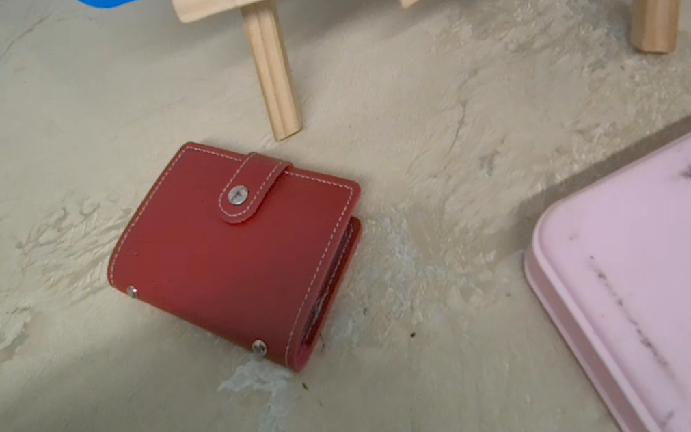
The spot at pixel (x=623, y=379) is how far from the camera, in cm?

I'd say 14.5 cm.

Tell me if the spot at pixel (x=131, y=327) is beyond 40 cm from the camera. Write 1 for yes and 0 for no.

0

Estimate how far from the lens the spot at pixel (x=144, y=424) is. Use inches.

Approximately 7.9 in.

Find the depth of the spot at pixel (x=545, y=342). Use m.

It's roughly 0.179 m from the lens.

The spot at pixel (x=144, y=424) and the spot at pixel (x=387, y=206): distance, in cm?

Roughly 14.2 cm in a straight line.

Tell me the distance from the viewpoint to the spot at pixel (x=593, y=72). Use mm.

It's roughly 225 mm from the lens.

